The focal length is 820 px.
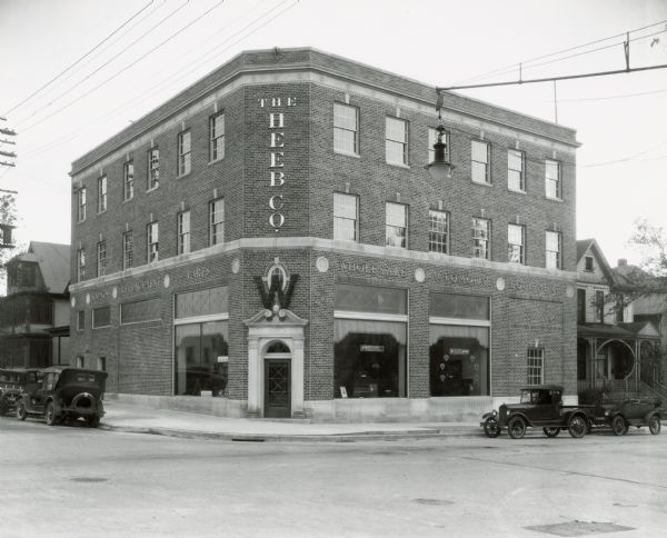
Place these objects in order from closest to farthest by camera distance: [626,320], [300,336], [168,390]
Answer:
[300,336] → [168,390] → [626,320]

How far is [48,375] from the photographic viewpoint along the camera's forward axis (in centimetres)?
2730

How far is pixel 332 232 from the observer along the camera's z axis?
28.9 meters

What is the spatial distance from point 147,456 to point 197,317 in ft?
49.4

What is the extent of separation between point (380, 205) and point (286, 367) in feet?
23.0

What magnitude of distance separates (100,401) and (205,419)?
364 centimetres

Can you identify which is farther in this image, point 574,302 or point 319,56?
point 574,302

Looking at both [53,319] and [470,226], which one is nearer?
[470,226]

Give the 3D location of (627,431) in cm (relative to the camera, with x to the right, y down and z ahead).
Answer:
(1017, 563, 2836)

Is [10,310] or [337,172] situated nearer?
[337,172]

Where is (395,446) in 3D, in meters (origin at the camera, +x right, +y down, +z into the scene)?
(1.61, 4.62, 21.38)

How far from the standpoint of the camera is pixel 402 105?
3130cm

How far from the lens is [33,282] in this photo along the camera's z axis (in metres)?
55.9

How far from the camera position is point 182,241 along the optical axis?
33.4 meters

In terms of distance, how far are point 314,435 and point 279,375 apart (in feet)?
17.4

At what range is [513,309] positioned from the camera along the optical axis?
34406 mm

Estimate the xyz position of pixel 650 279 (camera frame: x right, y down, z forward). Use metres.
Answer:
(15.85, 0.53, 40.94)

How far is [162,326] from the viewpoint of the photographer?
3394 centimetres

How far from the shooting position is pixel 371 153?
30.3m

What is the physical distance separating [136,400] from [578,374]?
2304 centimetres

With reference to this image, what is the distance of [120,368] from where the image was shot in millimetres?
37656

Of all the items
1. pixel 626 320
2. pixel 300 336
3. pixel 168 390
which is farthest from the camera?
pixel 626 320

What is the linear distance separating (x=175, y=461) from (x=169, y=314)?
1831cm
